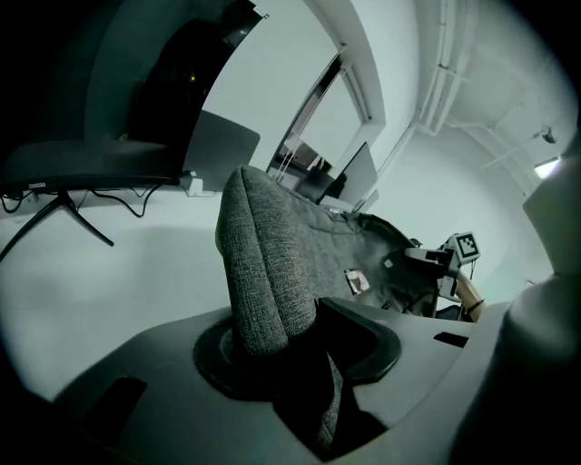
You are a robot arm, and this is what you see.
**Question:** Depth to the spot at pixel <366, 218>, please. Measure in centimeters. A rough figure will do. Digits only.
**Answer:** 32

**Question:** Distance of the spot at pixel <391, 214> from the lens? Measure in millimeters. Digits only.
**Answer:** 2045

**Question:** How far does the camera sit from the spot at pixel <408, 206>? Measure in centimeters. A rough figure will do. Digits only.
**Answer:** 186

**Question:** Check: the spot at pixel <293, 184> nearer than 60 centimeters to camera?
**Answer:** No.

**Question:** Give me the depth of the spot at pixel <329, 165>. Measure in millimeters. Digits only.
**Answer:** 1310

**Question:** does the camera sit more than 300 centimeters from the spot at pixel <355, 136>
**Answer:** No.

